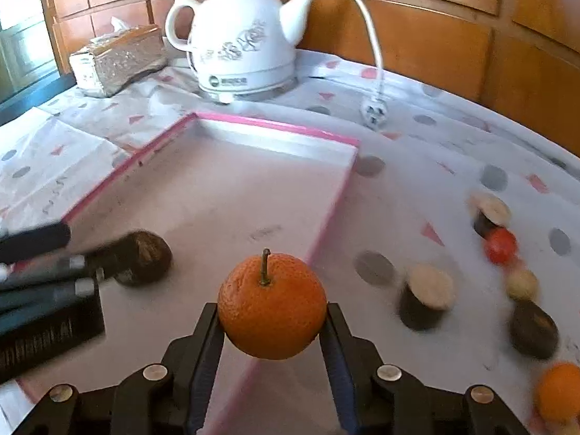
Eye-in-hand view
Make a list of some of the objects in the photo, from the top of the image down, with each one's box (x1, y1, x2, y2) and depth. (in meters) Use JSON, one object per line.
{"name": "tissue box", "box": [69, 25, 167, 98], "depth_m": 0.478}
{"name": "white power plug", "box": [361, 97, 387, 130], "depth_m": 0.354}
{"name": "red tomato", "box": [484, 227, 517, 265], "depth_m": 0.206}
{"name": "small brown potato", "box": [505, 267, 539, 301], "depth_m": 0.182}

